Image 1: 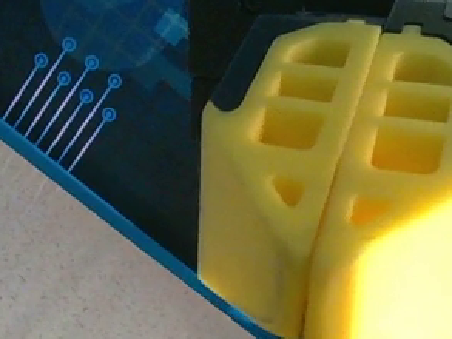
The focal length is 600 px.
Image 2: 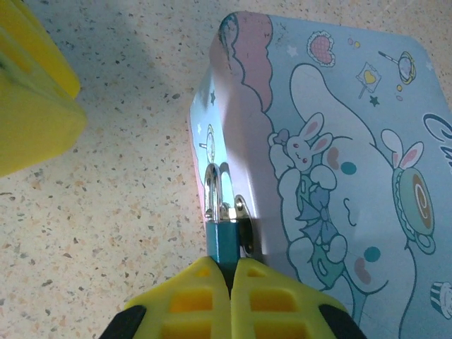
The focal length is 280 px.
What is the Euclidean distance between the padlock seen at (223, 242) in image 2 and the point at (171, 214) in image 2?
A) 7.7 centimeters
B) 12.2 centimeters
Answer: A)
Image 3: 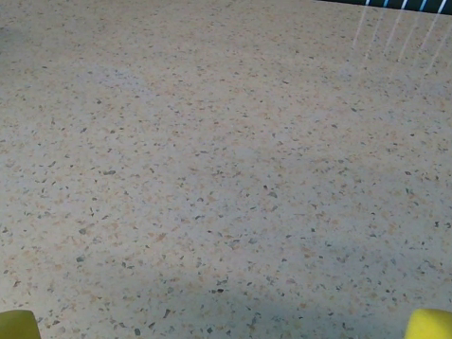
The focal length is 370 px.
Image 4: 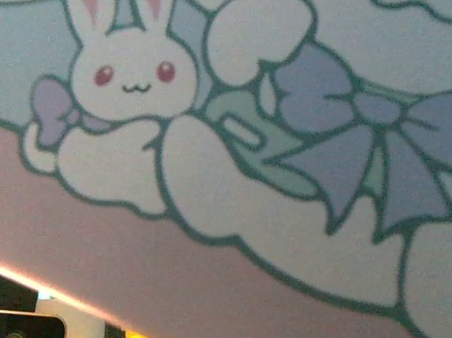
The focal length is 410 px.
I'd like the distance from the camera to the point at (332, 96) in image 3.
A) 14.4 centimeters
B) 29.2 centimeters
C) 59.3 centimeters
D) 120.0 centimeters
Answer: B)
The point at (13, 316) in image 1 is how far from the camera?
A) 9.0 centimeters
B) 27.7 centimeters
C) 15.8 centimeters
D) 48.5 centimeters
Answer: D)
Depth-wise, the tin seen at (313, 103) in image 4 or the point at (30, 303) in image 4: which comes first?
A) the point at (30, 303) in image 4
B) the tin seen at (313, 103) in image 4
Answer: B)
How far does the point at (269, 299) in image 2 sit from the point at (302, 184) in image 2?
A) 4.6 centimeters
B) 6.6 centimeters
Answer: A)
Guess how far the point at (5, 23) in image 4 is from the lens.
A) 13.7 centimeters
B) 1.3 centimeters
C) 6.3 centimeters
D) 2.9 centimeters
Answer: C)
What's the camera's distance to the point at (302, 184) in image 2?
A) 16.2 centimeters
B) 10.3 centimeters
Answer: B)
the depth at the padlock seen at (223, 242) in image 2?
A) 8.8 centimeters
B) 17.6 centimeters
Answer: A)
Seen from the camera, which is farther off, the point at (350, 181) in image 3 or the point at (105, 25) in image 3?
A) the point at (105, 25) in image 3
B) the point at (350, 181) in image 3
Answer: A)
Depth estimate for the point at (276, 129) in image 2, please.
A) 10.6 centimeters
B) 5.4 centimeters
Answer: A)
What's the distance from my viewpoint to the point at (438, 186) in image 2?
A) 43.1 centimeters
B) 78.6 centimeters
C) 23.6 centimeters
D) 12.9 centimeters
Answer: D)
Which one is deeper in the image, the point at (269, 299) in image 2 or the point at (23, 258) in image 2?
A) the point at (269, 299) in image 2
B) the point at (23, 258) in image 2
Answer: B)
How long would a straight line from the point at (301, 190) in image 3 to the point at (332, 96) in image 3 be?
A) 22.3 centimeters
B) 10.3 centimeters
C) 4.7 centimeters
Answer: B)
